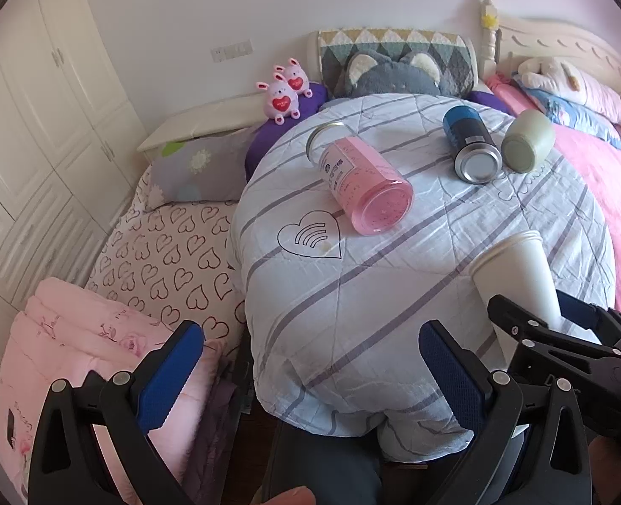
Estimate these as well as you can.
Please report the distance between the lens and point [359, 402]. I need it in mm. Roughly 204 mm from the viewpoint.
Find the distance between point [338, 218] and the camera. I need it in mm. It's 271 mm away.
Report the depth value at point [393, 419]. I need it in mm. About 206 mm.
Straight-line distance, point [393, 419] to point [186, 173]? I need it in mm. Approximately 1131 mm.
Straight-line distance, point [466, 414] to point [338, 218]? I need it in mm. Around 228 mm.
